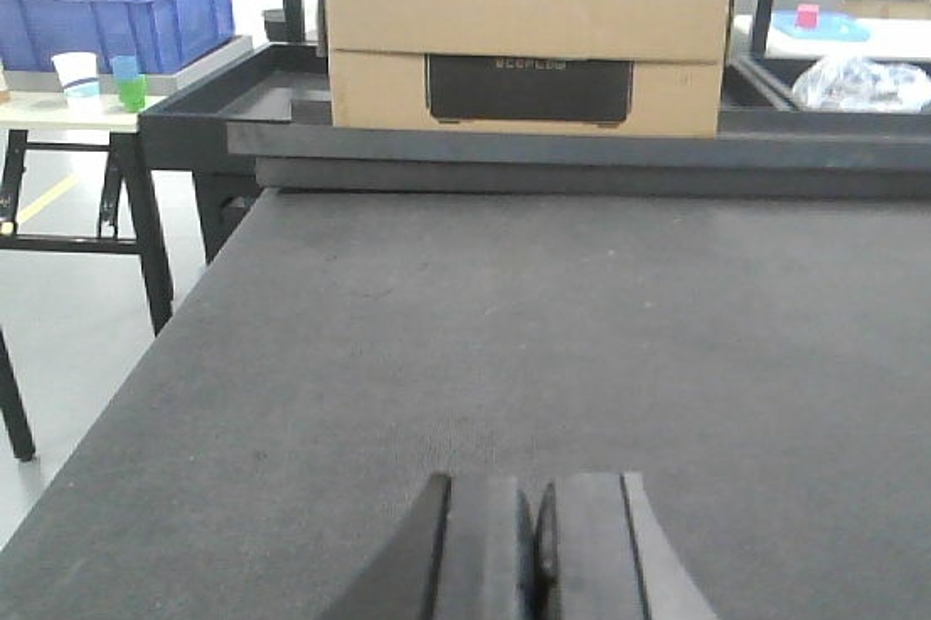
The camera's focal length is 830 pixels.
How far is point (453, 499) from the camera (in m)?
0.102
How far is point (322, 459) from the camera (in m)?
0.567
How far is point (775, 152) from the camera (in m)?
0.999
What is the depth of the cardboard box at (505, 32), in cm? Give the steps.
Physical size ≈ 45.5 cm
Edges: (326, 28), (725, 39)
Apparent size = sqrt((725 - 326)^2 + (39 - 28)^2) = 399 px
Distance from the camera = focal length * physical size / apparent size = 830 * 45.5 / 399 = 94.6 cm
